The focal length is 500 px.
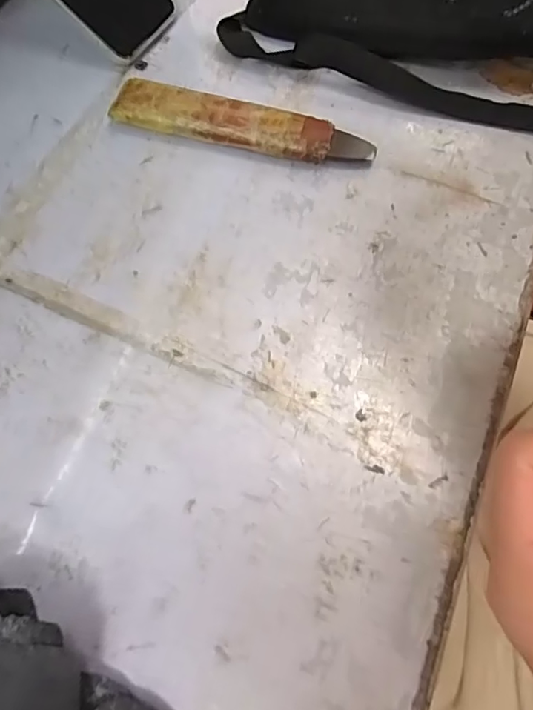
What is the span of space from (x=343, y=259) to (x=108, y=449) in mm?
179

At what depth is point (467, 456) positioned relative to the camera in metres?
0.281

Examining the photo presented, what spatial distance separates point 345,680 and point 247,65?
39.5cm

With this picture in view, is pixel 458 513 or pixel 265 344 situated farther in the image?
pixel 265 344

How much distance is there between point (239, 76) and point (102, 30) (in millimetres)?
106

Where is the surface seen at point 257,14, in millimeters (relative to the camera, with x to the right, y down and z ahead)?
(-7, -276, 361)

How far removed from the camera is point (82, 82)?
362 mm

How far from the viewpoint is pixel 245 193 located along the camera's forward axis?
0.333 m

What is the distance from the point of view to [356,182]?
0.331 metres

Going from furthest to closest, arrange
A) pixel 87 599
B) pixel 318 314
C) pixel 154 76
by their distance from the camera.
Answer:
pixel 154 76 → pixel 318 314 → pixel 87 599

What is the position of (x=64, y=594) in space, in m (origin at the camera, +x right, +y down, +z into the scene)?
(-0.098, 0.112, 0.271)

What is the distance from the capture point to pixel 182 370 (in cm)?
30.0

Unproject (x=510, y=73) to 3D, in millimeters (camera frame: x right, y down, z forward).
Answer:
(194, -226, 355)

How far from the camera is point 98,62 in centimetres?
36.6

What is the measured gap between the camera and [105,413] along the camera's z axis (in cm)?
29.4

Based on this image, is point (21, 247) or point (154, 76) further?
point (154, 76)

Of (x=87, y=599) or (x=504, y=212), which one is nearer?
(x=87, y=599)

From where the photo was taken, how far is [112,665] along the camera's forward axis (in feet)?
0.862

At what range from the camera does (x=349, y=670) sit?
0.855 ft

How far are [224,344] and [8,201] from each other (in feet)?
0.594

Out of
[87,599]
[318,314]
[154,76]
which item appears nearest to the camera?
[87,599]

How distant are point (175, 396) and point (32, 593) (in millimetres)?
113

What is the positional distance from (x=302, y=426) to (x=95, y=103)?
0.282 meters
